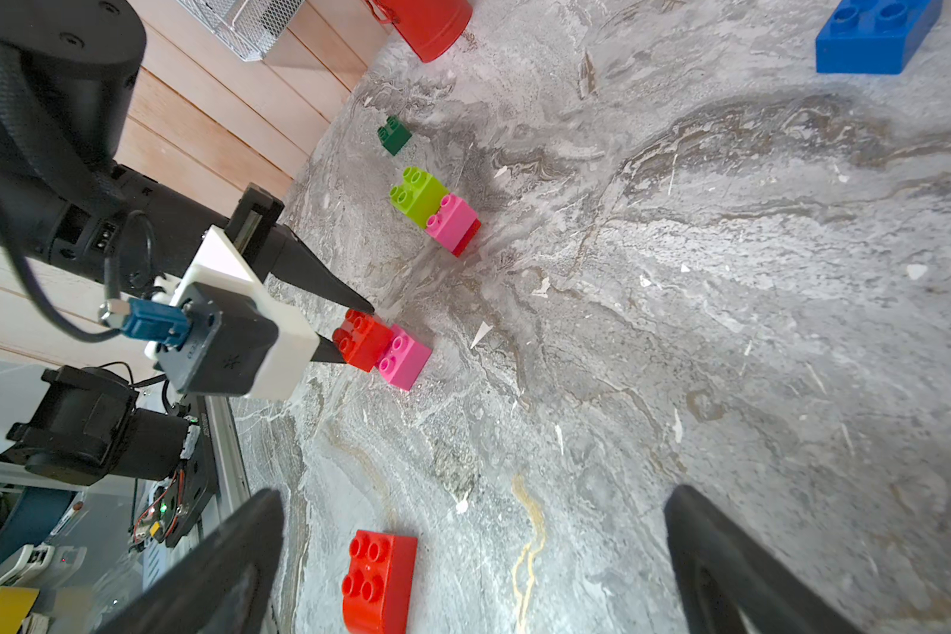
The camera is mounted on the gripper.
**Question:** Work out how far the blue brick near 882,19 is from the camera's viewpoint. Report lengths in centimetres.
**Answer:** Roughly 16.9 centimetres.

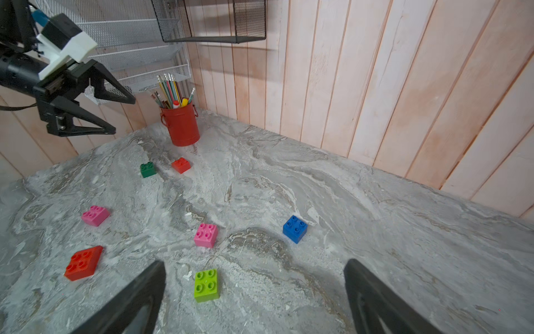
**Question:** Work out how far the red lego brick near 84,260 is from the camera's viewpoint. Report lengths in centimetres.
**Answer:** Roughly 31.1 centimetres.

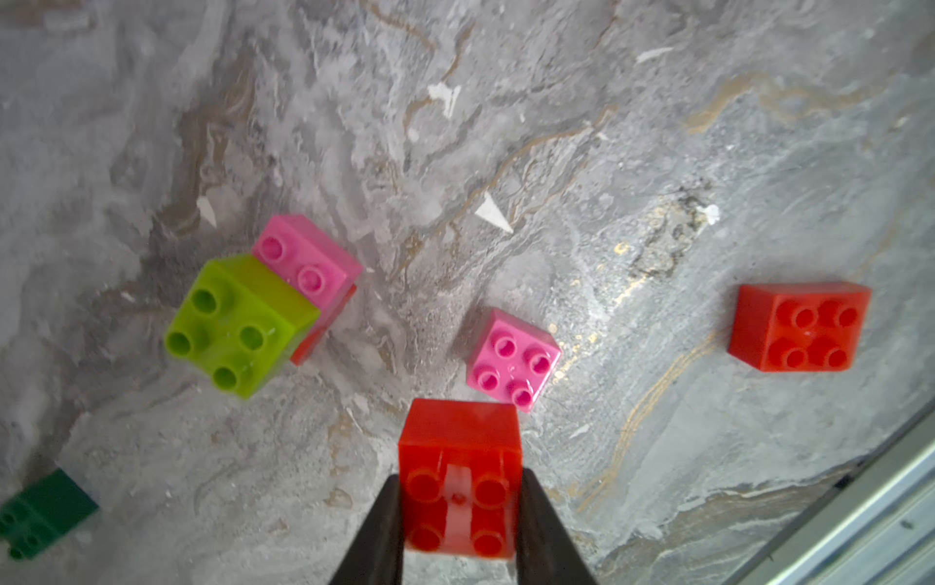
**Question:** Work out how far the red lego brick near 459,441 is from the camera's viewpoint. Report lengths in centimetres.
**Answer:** Roughly 8.0 centimetres.

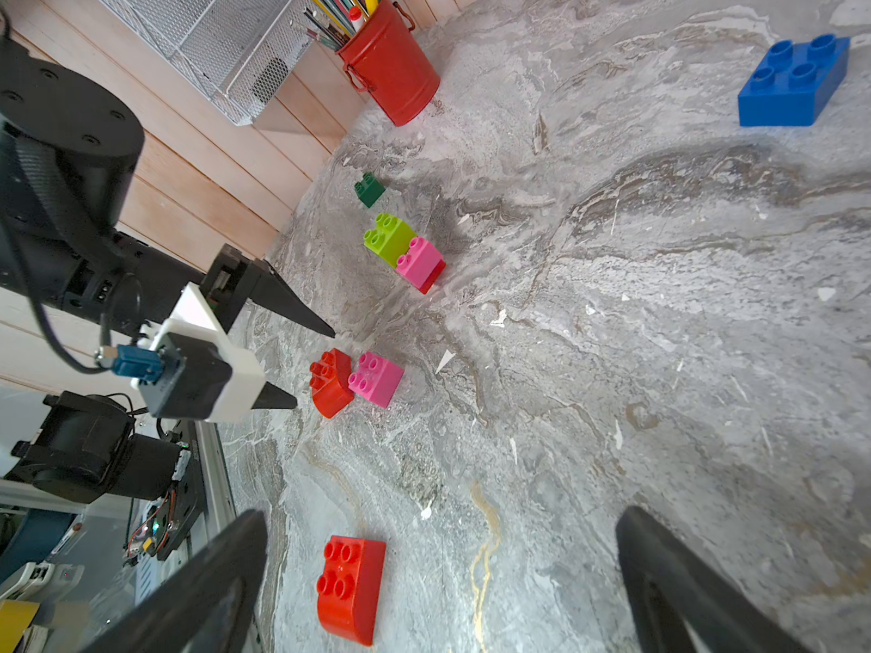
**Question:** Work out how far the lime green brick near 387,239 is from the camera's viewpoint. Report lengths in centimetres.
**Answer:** Roughly 29.0 centimetres.

